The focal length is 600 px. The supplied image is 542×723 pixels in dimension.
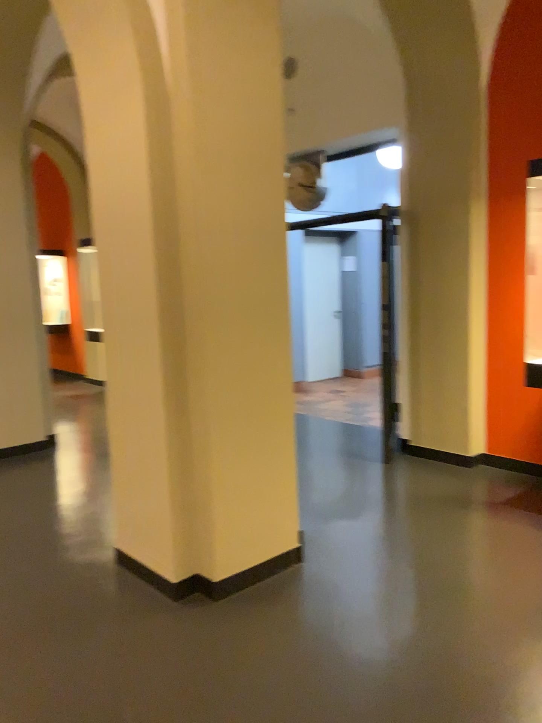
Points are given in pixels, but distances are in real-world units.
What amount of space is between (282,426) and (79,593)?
124cm

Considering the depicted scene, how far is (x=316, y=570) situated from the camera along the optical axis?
9.84ft

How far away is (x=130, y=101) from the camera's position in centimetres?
265

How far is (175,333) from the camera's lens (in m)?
2.71

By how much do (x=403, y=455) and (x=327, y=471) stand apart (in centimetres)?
73

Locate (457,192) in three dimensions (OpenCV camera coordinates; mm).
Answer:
(1374, -1183, 4414)

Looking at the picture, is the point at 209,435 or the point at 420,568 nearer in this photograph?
the point at 209,435

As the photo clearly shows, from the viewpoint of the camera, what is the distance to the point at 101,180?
2836mm

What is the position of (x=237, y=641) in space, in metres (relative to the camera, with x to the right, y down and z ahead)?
(-0.13, 1.16, 2.43)

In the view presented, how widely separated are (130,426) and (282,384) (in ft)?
2.61

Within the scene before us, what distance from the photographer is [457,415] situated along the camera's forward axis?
457cm

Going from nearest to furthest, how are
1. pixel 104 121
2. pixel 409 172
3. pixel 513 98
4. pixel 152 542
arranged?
pixel 104 121
pixel 152 542
pixel 513 98
pixel 409 172

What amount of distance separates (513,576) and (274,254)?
190 centimetres

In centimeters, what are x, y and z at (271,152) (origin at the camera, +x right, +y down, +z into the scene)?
(1, -94, 280)

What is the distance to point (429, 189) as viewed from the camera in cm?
454

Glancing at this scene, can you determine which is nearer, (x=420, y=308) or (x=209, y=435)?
(x=209, y=435)

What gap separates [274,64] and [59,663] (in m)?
2.70

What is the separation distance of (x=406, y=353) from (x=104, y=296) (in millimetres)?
2567

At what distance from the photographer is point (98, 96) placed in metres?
2.73

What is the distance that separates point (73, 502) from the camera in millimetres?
4047

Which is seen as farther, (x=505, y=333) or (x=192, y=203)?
(x=505, y=333)

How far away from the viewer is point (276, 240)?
2.87 m

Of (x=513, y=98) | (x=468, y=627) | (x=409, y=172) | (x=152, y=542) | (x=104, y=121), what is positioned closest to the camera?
(x=468, y=627)
